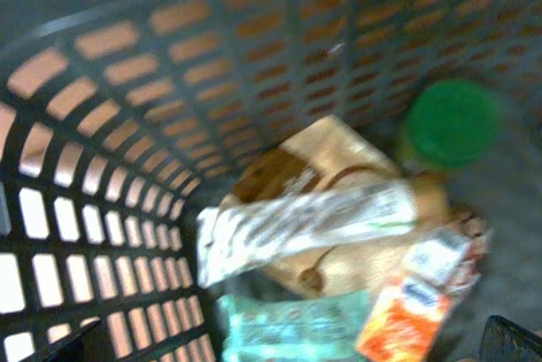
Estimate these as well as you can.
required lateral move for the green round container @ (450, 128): right
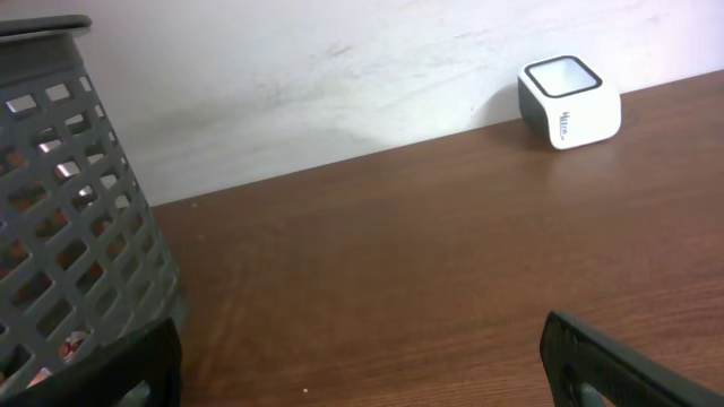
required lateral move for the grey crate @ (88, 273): left
